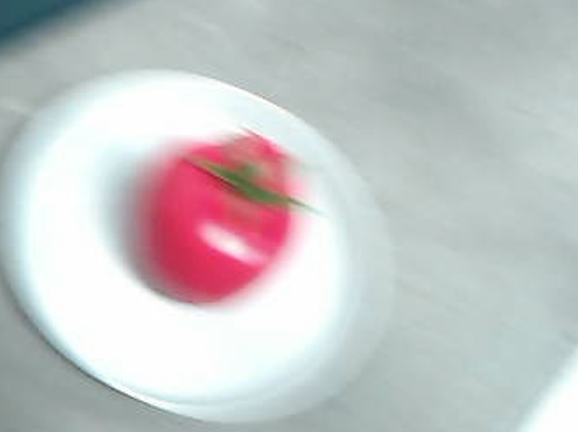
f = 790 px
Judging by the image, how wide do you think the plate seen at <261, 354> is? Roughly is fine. about 21 cm
